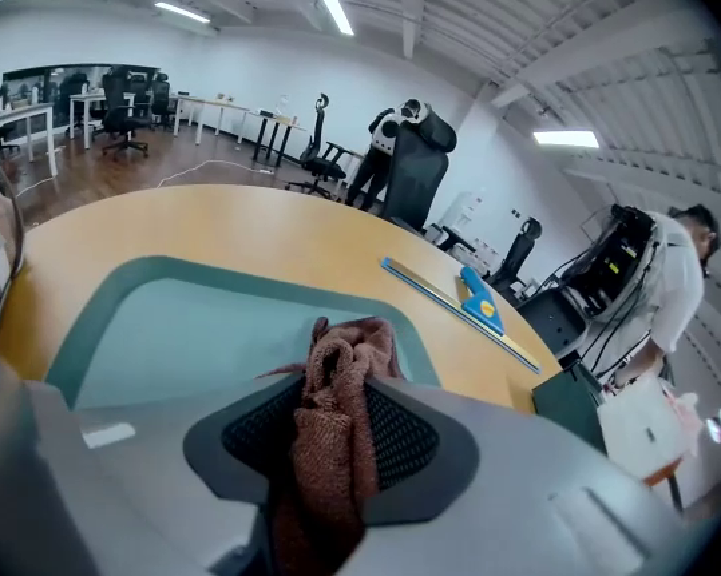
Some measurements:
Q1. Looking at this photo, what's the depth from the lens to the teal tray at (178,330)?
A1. 3.7 in

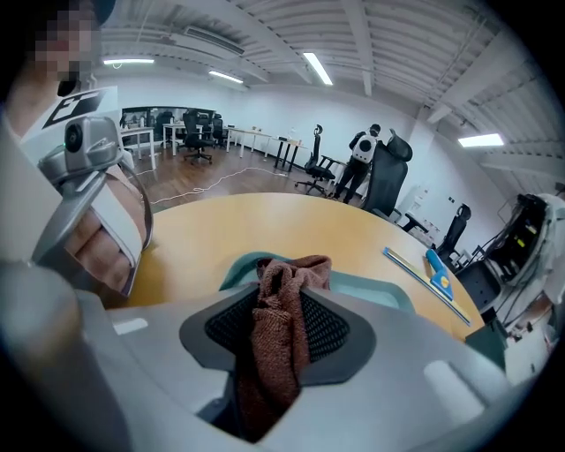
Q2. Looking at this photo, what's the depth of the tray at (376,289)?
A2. 5.8 in

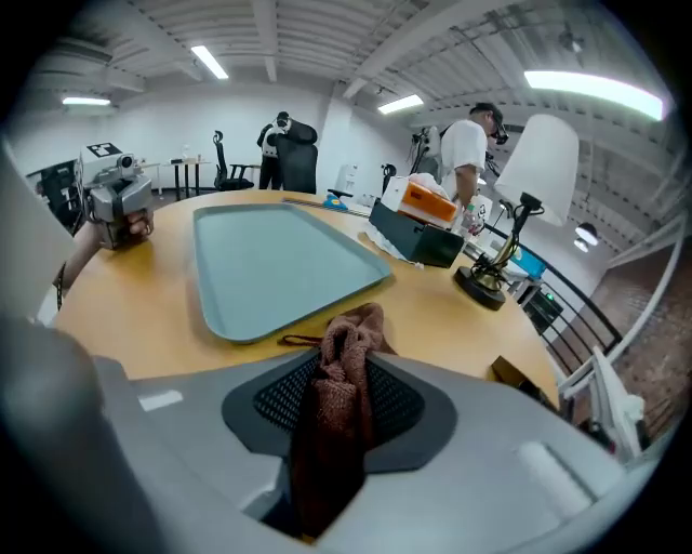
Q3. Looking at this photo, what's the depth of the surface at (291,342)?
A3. 4.8 in

